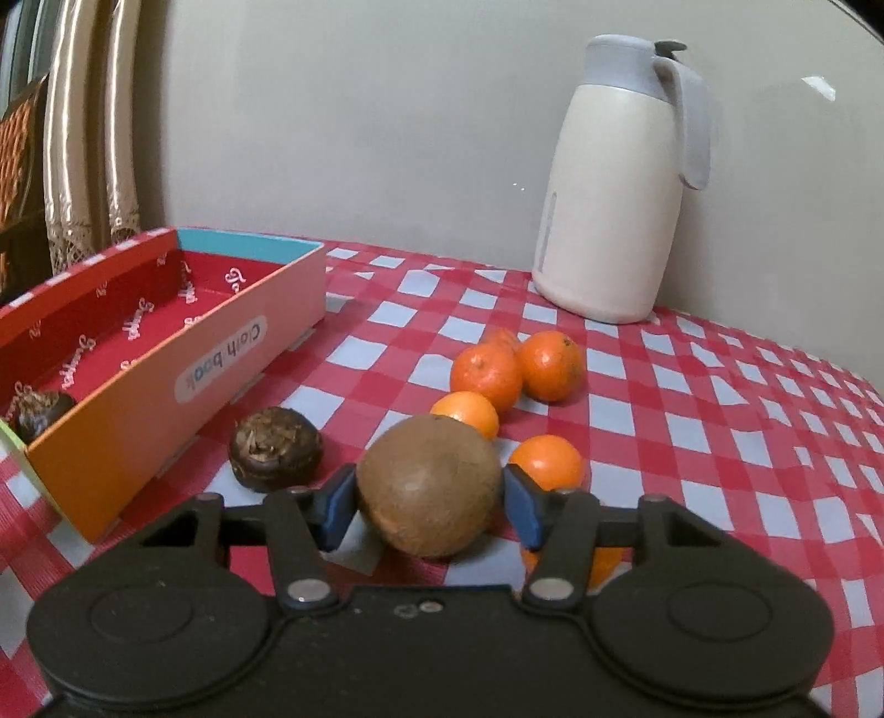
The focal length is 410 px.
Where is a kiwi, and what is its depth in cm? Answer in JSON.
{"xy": [429, 486], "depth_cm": 11.9}
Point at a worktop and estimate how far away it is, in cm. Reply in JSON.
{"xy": [691, 398], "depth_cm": 25.5}
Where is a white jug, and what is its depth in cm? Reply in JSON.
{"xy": [619, 188], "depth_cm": 28.2}
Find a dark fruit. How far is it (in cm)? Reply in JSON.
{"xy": [275, 456], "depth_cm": 15.7}
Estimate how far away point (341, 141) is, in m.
0.45
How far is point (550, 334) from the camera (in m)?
0.23
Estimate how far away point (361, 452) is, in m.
0.19
